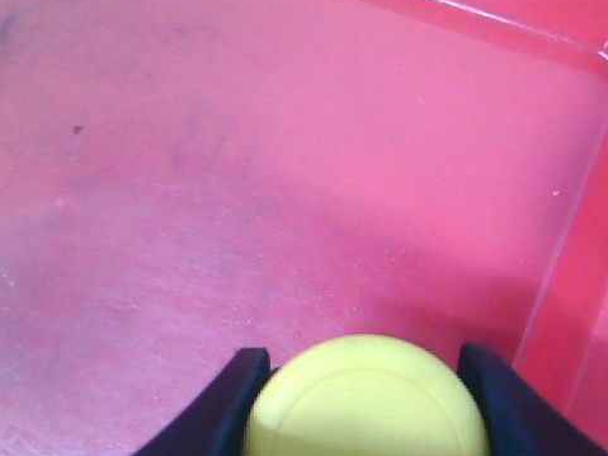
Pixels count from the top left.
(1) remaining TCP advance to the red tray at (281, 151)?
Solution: Approximately 0.101 m.
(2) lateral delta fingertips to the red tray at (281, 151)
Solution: Left 0.026 m.
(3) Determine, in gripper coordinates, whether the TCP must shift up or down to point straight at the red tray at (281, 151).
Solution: Up.
